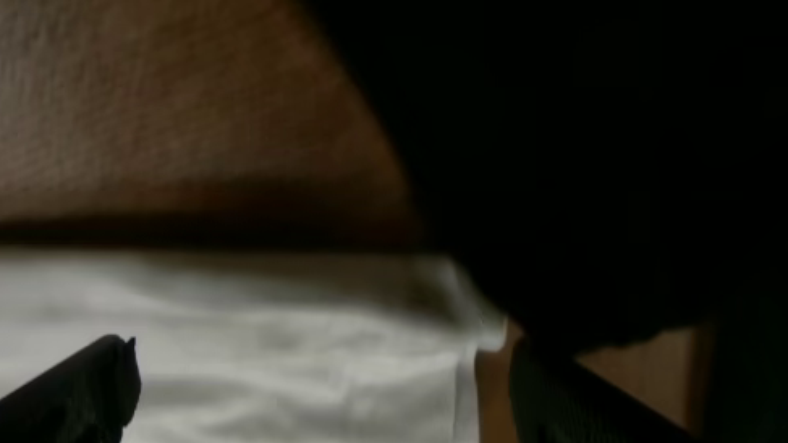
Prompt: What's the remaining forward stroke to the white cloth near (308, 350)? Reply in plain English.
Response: The remaining forward travel before the fingers are even with the white cloth is 1.1 inches.

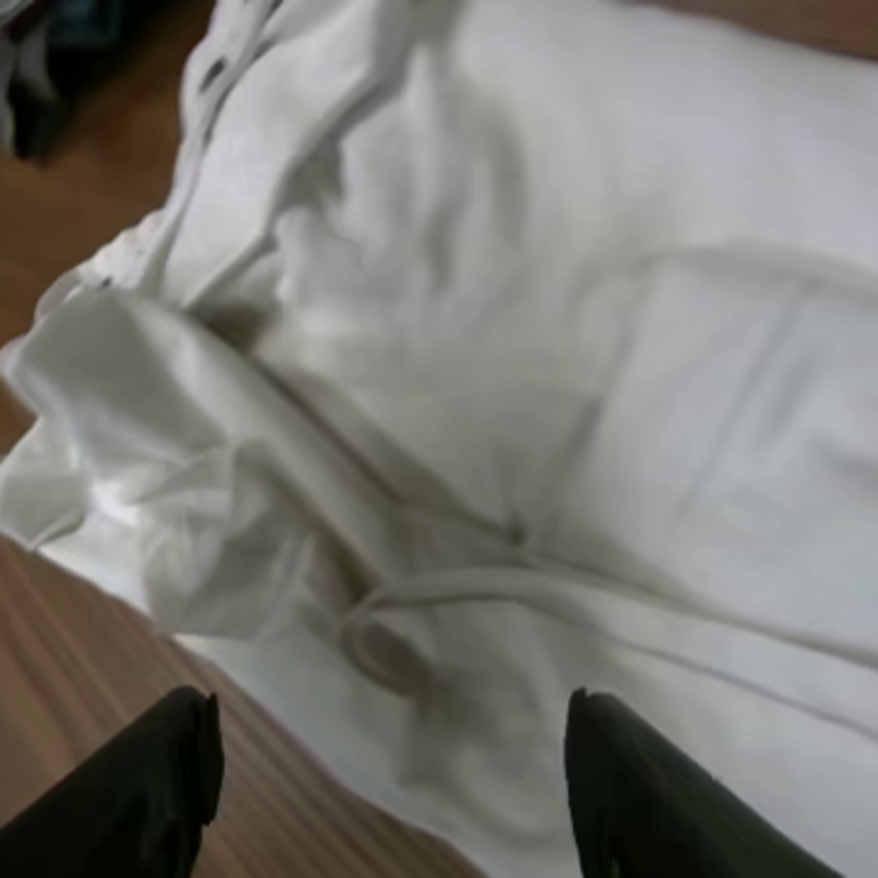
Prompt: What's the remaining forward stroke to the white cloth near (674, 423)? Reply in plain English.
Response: The remaining forward travel before the fingers are even with the white cloth is 3.9 inches.

